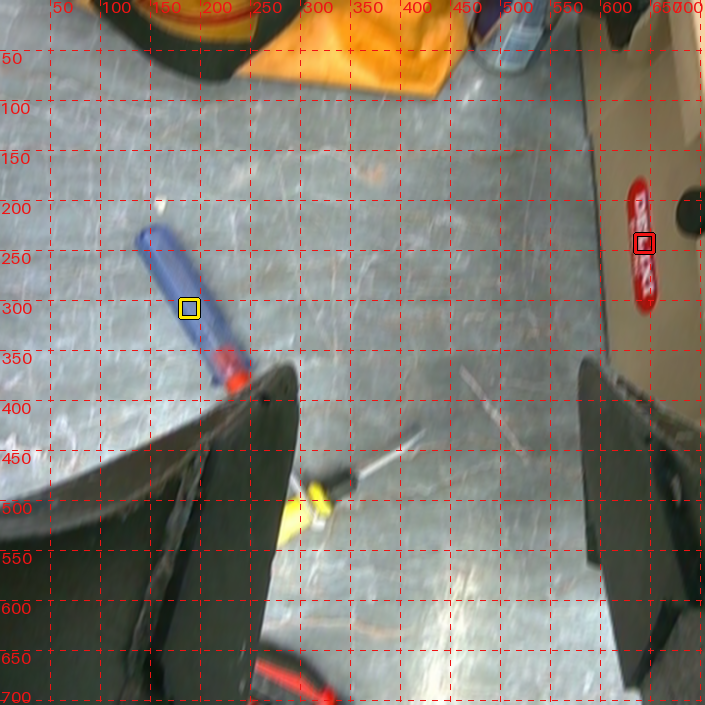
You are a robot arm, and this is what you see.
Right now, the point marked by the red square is 25.9 centimetres from the gripper tips.
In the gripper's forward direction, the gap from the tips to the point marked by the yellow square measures 14.7 centimetres.
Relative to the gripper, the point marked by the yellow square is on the left.
